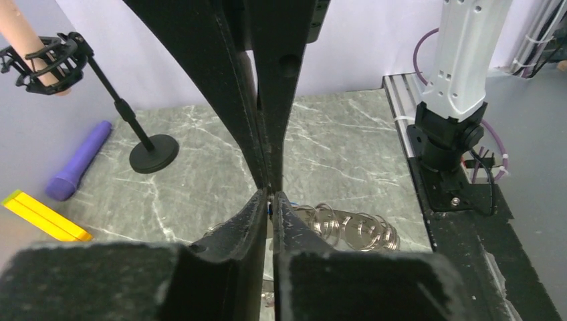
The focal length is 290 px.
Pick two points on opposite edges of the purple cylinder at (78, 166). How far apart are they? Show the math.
True size ≈ 21.3 cm
Edge pixels: (52, 198), (110, 130)
Size in pixels = √((110 - 52)² + (198 - 130)²) = 89 px
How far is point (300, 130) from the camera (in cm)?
63.6
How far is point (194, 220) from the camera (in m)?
0.52
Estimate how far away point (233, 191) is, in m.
0.55
